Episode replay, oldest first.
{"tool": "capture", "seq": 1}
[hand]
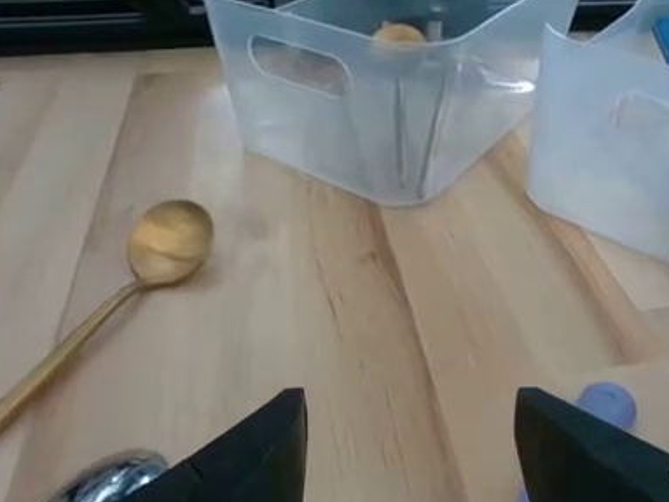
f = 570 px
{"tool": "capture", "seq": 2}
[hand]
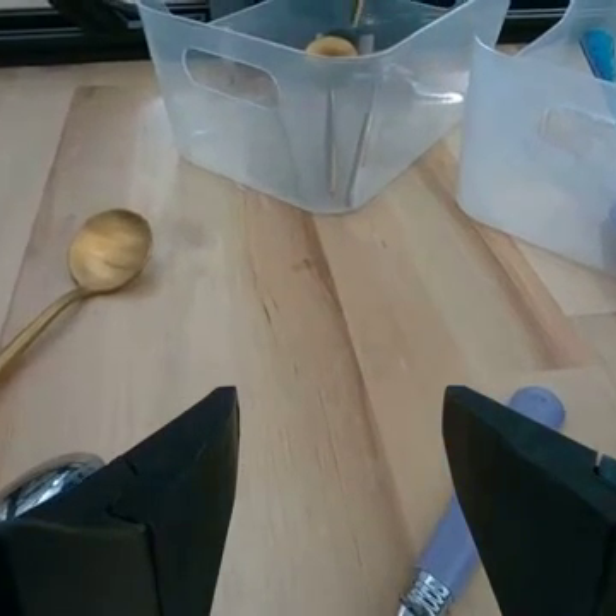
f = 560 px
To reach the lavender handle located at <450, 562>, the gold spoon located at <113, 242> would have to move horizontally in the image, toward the right.
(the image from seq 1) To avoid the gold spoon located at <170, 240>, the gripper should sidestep right.
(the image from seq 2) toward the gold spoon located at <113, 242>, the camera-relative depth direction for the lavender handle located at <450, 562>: farther
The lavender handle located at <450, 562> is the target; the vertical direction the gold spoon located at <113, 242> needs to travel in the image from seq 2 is down.
